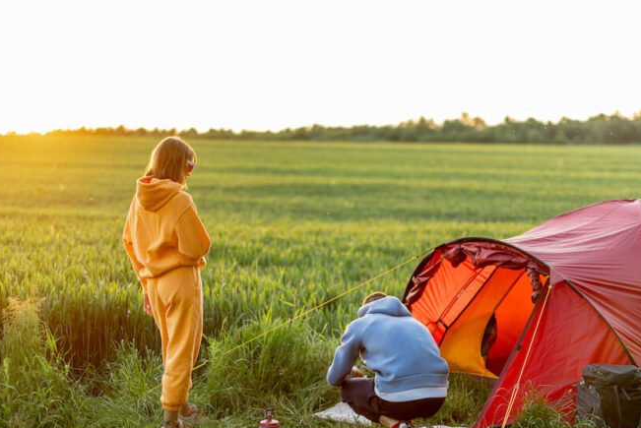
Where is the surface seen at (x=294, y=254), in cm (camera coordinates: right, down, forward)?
(-46, 73, 1423)

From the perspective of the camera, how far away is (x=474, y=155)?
6659 centimetres

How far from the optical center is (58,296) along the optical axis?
316 inches

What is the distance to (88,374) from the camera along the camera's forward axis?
740cm

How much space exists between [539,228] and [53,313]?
194 inches

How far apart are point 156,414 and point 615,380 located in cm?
350

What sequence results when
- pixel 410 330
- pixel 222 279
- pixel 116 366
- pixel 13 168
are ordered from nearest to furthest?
pixel 410 330 → pixel 116 366 → pixel 222 279 → pixel 13 168

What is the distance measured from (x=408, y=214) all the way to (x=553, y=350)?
1936 centimetres

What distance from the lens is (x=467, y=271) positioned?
7.96 m

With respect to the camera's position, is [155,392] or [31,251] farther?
[31,251]

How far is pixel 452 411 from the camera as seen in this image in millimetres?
6628

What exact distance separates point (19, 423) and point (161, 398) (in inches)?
41.5

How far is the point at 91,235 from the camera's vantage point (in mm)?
15826

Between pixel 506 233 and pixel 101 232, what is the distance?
955 centimetres

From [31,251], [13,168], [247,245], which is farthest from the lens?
[13,168]

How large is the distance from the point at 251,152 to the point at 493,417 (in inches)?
2452

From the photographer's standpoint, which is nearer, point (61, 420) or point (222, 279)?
point (61, 420)

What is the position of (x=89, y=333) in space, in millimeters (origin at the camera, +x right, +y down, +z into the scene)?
(-2329, 1202, 7905)

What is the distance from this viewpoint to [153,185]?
5.75 meters

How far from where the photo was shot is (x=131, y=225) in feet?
20.3

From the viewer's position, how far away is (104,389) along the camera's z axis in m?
6.93

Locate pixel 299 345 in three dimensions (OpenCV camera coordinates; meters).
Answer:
(-0.19, 1.19, 7.04)

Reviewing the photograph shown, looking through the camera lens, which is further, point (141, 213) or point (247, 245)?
point (247, 245)
